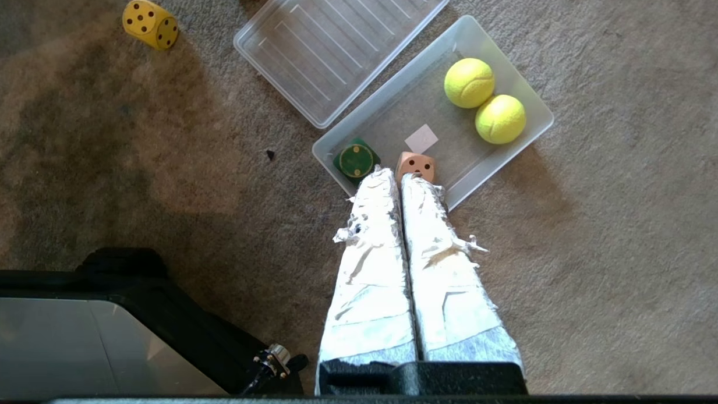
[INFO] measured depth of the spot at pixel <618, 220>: 57.0 cm
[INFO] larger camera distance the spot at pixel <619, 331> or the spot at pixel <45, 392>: The spot at pixel <619, 331>
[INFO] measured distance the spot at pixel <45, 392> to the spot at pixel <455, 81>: 55.5 cm
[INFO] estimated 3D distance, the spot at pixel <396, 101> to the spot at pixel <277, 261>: 30.3 cm
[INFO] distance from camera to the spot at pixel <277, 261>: 58.1 cm
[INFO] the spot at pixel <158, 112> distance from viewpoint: 57.7 cm
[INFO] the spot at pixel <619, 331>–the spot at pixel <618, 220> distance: 17.8 cm
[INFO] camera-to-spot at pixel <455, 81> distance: 51.0 cm
